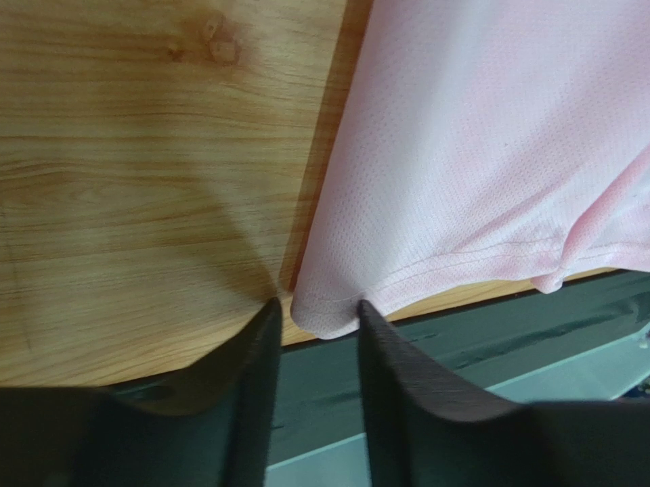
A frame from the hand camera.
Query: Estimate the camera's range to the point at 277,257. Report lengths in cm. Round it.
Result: 14 cm, roughly.
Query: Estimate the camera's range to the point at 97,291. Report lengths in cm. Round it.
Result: 12 cm, roughly.
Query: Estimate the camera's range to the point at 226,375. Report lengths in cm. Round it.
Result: 8 cm, roughly.
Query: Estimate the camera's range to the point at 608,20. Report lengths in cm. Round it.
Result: 12 cm, roughly.
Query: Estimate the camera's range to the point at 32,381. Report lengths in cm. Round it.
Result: 13 cm, roughly.
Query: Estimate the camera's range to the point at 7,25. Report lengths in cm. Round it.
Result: 7 cm, roughly.
